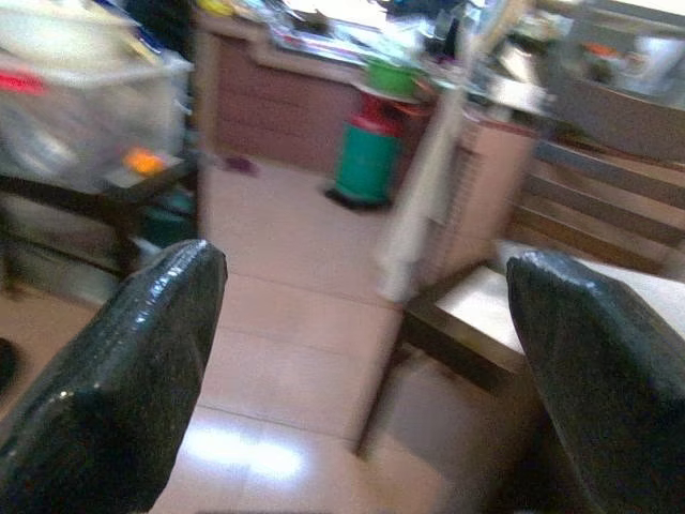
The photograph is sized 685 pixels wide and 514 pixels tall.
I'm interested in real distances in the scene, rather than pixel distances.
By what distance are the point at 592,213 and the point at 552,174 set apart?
0.12 meters

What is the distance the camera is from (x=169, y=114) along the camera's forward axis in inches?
42.12

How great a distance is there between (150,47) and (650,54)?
1.11 m

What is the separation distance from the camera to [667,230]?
0.92 meters

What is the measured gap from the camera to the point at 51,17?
0.84 m

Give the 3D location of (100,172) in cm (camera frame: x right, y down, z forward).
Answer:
(-54.8, -17.8, 97.6)

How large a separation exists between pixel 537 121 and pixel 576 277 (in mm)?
1030

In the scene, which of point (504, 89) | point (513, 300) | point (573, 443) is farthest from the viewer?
point (504, 89)

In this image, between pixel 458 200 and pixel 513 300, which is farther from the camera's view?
pixel 458 200

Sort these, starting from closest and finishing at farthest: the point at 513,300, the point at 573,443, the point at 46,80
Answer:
the point at 573,443 → the point at 513,300 → the point at 46,80

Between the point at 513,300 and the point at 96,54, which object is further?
the point at 96,54

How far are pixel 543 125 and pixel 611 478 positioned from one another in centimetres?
103.2

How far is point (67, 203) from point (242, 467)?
70.7 cm

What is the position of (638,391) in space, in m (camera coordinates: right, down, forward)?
(0.043, 0.020, 0.063)

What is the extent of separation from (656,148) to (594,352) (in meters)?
1.03

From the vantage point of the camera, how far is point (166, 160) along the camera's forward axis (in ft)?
3.62

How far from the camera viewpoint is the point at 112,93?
0.92 meters

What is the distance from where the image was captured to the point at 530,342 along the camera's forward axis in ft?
0.29

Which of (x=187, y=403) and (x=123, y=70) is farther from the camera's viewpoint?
(x=123, y=70)

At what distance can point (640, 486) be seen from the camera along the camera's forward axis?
0.212 feet

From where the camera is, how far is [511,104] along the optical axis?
1.02 m

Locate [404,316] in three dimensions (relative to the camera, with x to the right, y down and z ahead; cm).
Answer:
(11.8, 12.5, 83.6)

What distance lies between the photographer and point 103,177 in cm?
99.0
